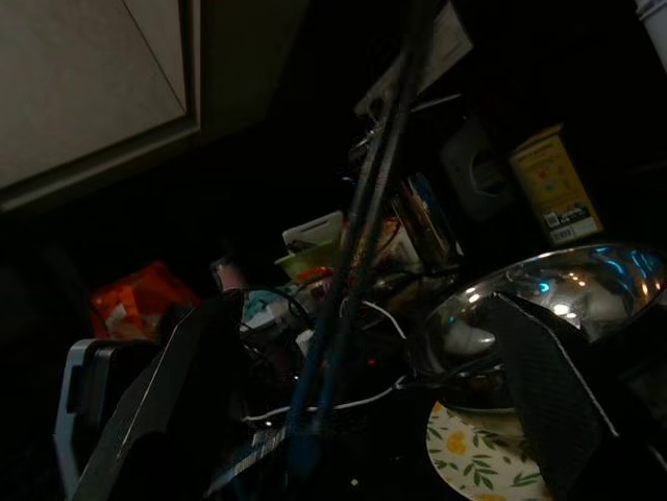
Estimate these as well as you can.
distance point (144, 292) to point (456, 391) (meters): 0.995
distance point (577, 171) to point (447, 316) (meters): 0.338
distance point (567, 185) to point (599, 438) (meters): 0.556
